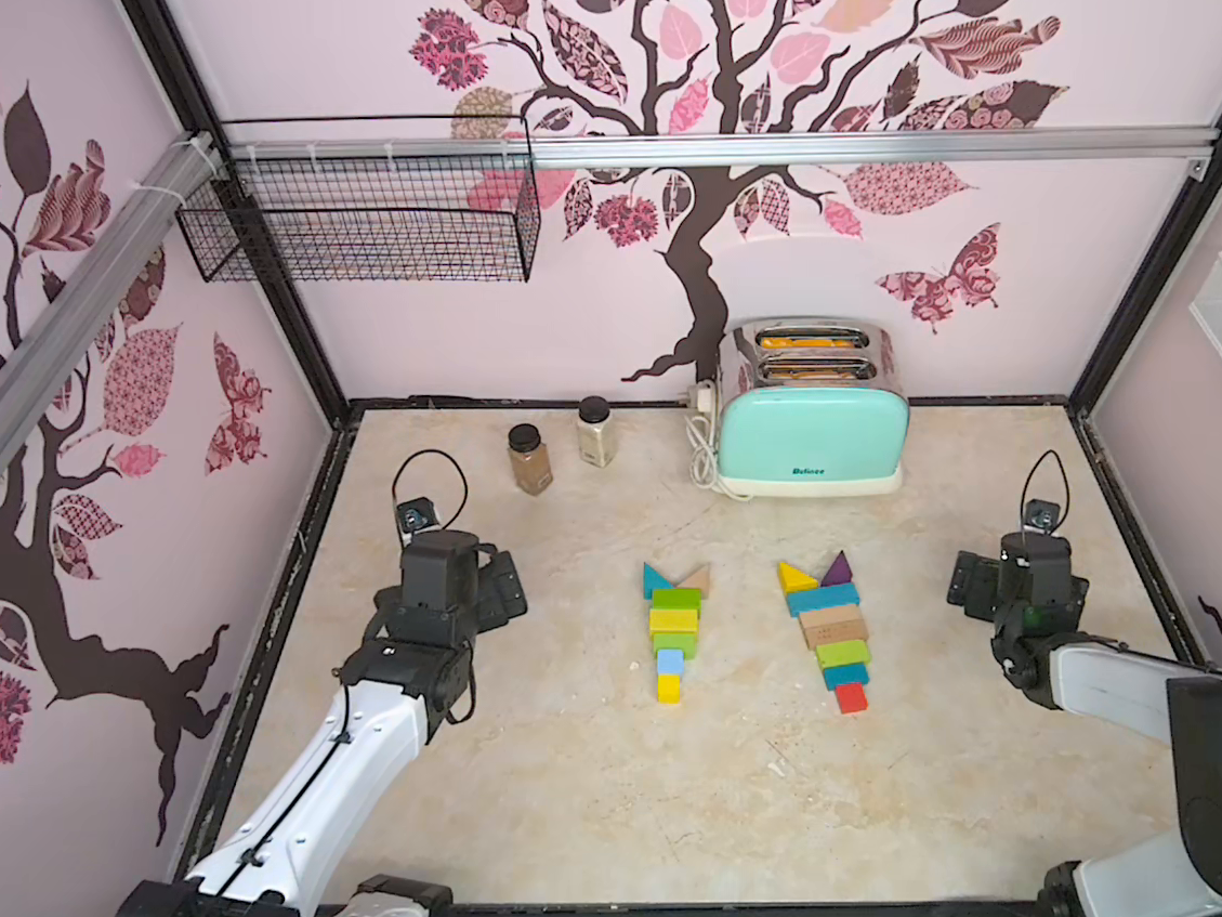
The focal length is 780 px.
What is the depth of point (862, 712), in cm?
92.1
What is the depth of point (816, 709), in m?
0.921
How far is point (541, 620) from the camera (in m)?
1.018
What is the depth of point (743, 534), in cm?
109.1
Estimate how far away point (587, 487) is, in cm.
113.9
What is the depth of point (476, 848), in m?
0.832
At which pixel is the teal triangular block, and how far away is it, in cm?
(653, 581), 102.0 cm
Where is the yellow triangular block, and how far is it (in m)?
(789, 579), 1.008 m
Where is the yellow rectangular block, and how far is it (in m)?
(660, 623), 0.968 m
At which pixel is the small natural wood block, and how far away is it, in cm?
(699, 579), 102.0 cm
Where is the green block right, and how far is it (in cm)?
(828, 653), 96.0 cm
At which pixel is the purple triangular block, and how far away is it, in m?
(838, 574), 1.011 m
